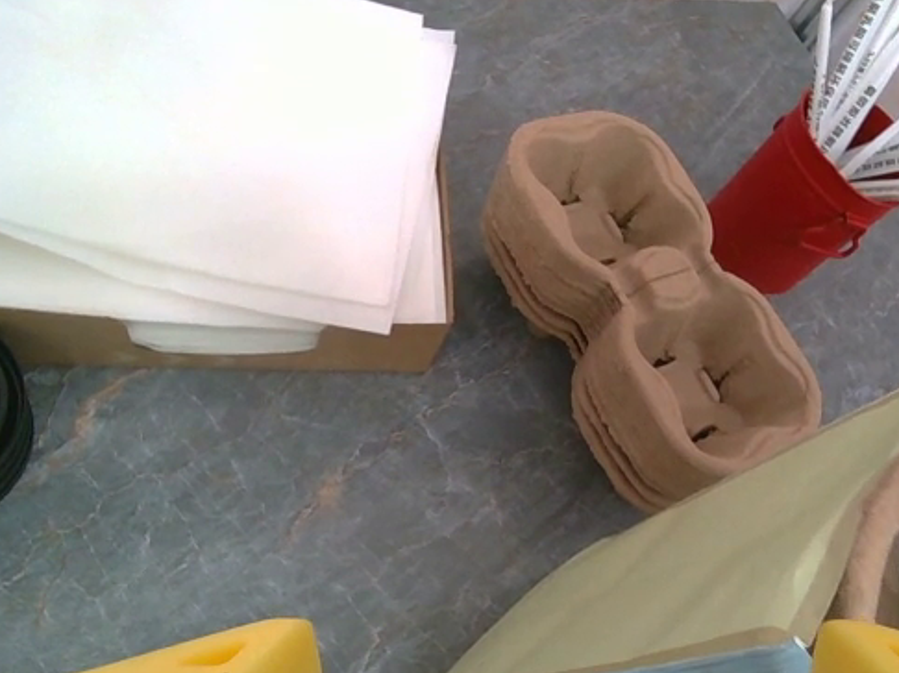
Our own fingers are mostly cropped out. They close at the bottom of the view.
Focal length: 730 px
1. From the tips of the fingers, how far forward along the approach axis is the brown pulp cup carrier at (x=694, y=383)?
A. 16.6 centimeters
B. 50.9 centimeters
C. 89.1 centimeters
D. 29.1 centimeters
D
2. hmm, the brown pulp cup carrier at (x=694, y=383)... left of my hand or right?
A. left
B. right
B
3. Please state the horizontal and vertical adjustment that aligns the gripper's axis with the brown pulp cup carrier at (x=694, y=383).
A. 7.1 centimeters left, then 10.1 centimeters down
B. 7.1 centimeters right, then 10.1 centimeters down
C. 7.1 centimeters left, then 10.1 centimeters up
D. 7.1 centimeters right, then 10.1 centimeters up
B
